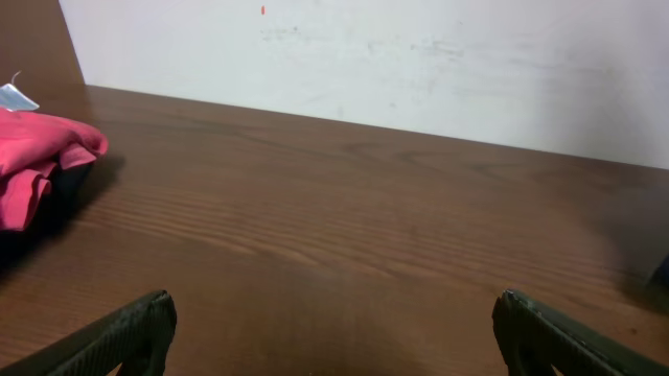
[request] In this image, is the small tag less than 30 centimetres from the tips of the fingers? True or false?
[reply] False.
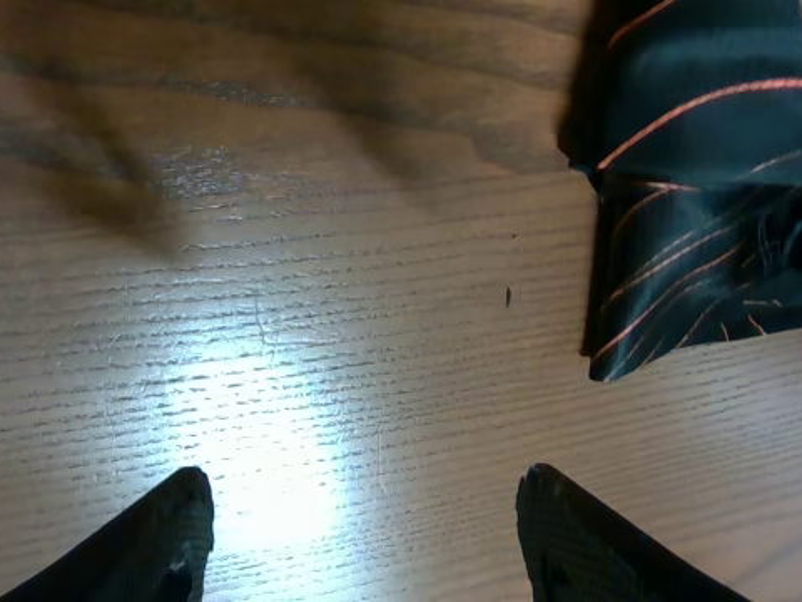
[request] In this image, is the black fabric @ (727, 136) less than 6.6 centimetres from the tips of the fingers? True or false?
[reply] False.
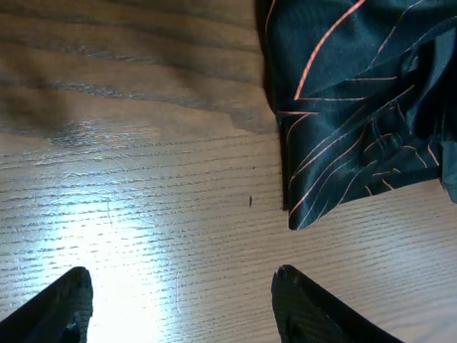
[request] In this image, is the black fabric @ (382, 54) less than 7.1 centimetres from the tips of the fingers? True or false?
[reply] False.
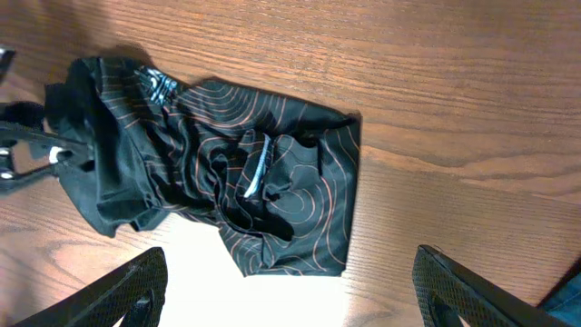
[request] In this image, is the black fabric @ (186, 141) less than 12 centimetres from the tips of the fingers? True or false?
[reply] False.
